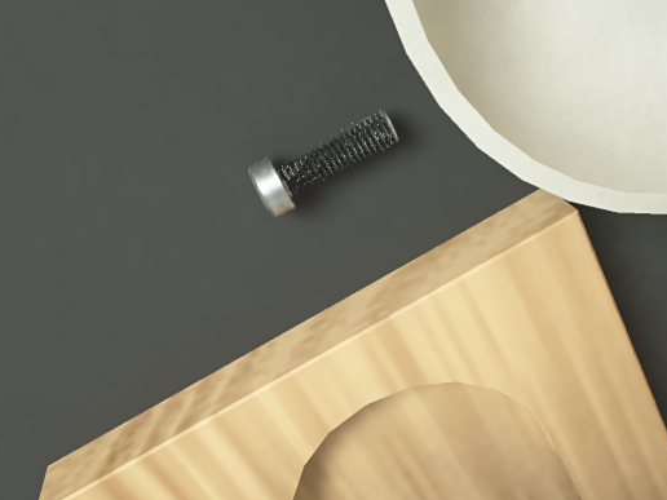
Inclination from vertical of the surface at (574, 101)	39°
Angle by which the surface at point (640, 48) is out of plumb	60°
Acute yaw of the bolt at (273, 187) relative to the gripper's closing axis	27°
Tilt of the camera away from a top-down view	23°
